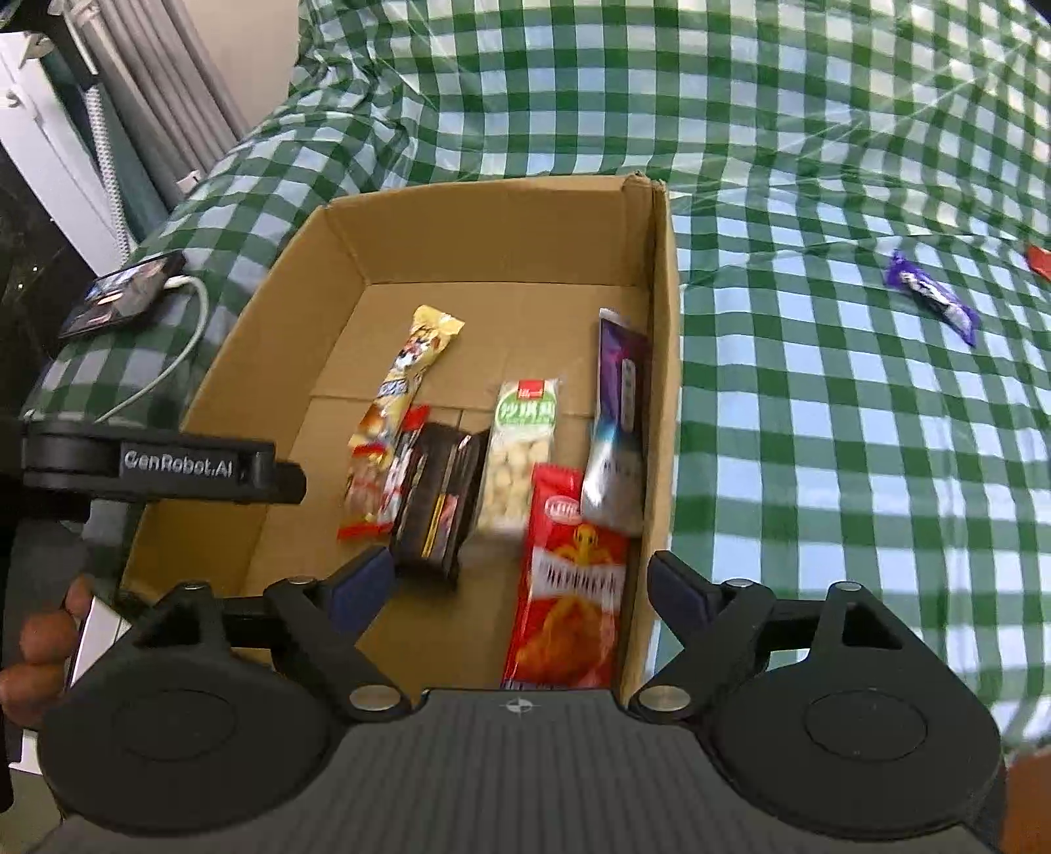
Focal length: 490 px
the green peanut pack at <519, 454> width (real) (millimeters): 36
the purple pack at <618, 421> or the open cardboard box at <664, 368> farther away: purple pack
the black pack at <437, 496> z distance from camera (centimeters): 29
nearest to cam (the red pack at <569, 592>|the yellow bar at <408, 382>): red pack
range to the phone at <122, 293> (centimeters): 30
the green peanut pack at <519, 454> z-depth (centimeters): 29
